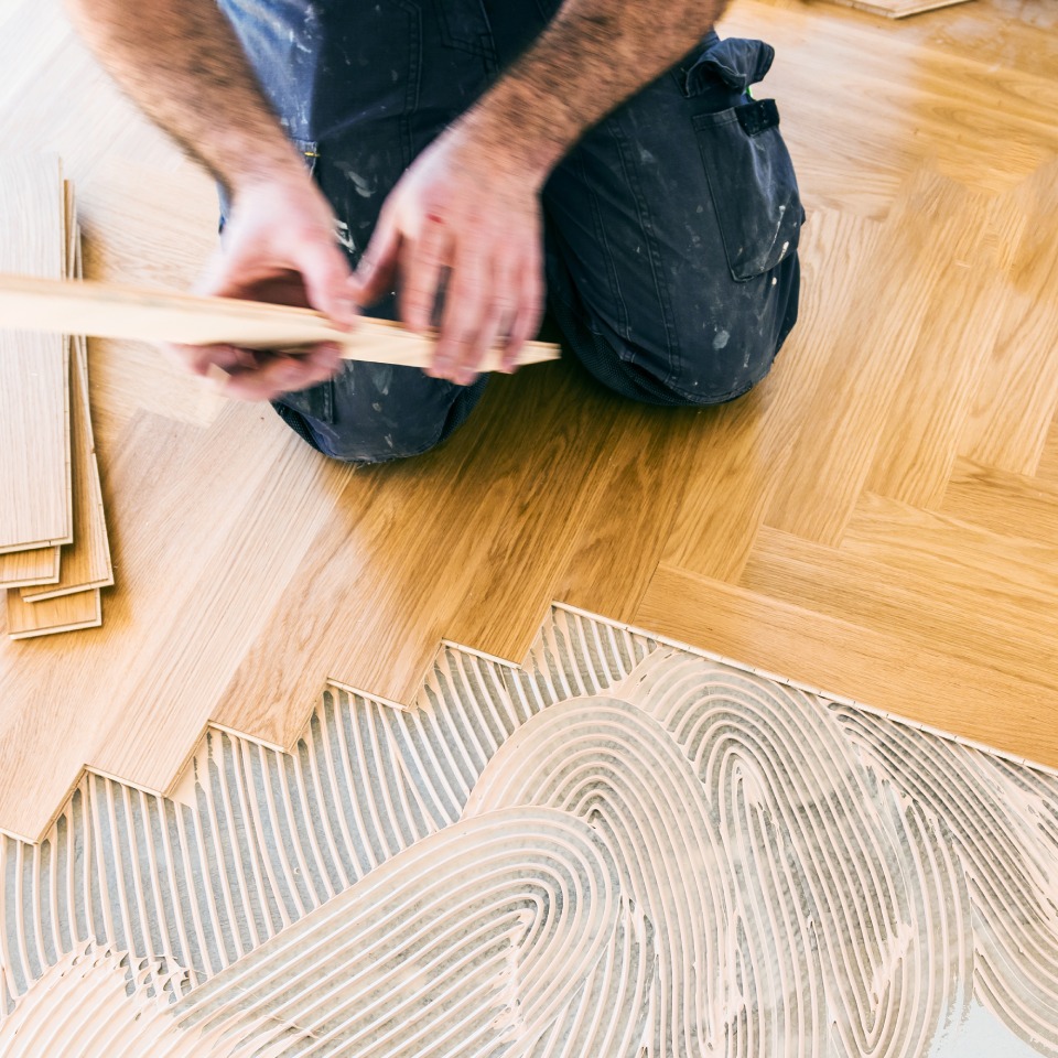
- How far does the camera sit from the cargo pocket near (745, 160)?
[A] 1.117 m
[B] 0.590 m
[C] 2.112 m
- A
